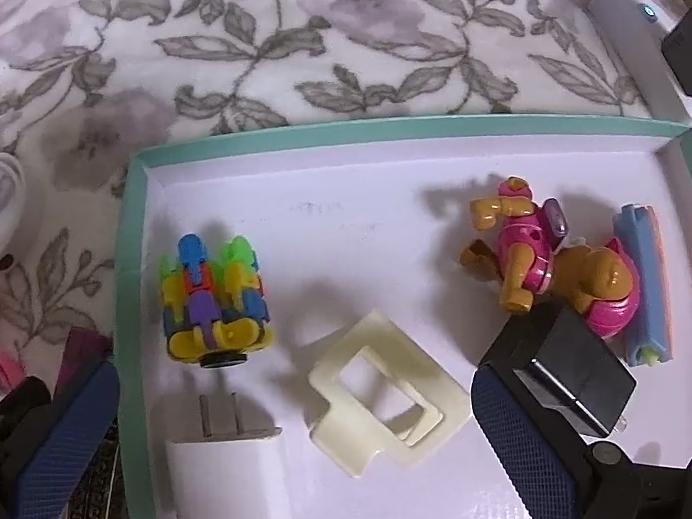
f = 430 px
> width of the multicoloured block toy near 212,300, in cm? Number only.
3.6
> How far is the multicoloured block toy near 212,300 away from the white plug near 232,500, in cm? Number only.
6.9
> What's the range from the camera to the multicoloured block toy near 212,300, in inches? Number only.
5.3
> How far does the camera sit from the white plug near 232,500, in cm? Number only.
12.2
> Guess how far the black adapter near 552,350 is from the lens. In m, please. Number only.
0.116
